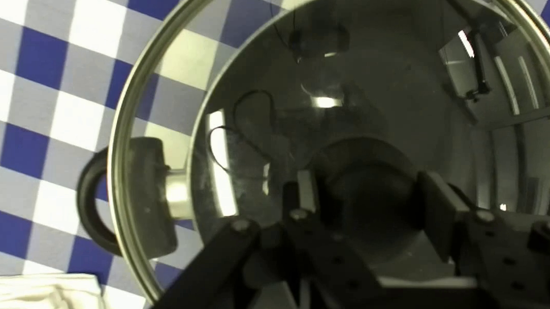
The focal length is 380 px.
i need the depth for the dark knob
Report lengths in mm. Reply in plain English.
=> About 153 millimetres.
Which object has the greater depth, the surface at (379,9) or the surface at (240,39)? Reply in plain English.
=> The surface at (240,39) is the farther one.
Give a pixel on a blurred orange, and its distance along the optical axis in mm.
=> I can't find the blurred orange in this picture.
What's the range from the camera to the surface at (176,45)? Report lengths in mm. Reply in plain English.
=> It's roughly 326 millimetres from the lens.
